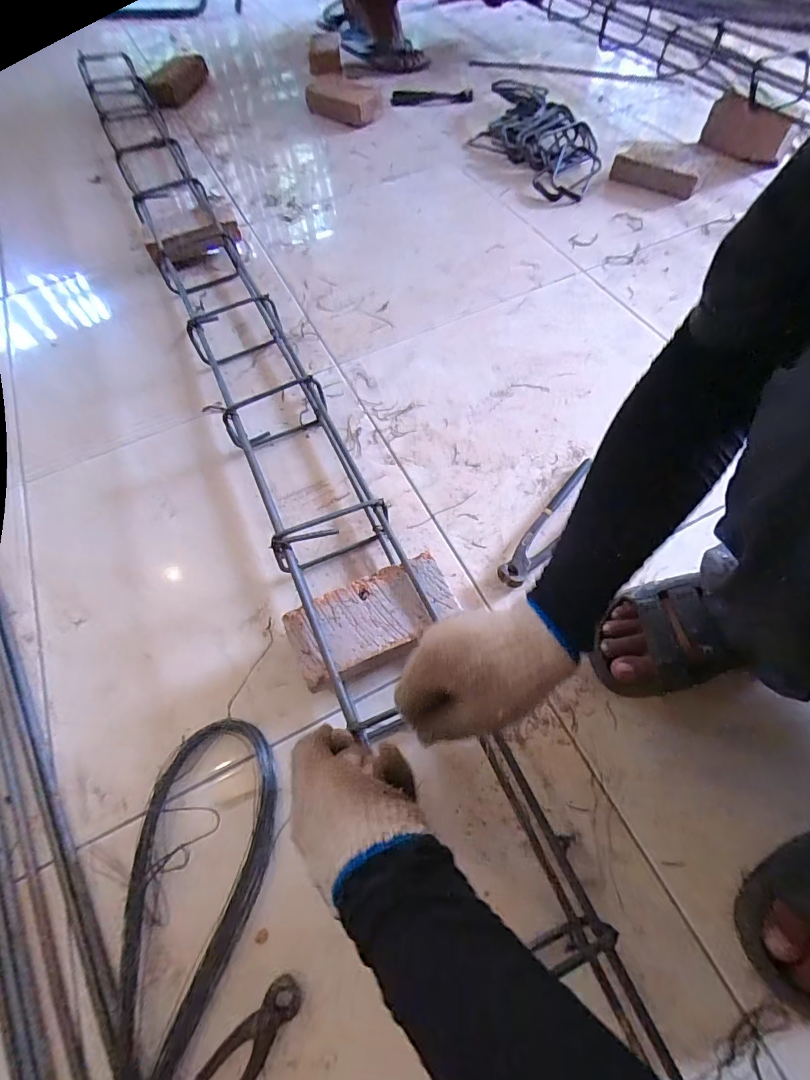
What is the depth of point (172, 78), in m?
1.177
